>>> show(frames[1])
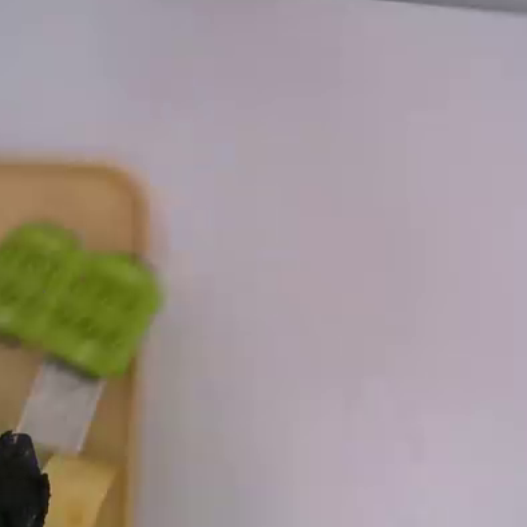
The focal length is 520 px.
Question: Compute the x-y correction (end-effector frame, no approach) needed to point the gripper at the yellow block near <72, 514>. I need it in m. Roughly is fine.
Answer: left: 0.10 m and down: 0.13 m

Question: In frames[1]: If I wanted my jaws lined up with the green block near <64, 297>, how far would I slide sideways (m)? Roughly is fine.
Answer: left: 0.11 m

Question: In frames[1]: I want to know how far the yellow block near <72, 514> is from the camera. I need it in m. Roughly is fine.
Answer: 0.24 m

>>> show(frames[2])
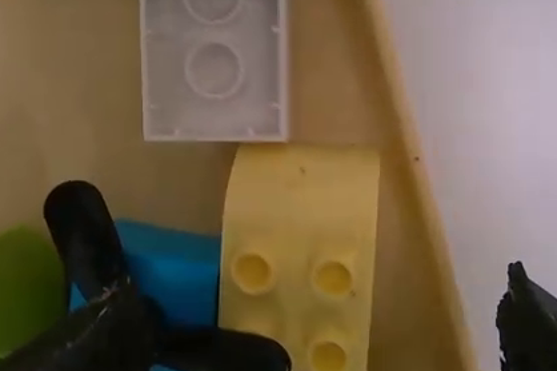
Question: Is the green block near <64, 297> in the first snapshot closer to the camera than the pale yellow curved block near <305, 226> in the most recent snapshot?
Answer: nope

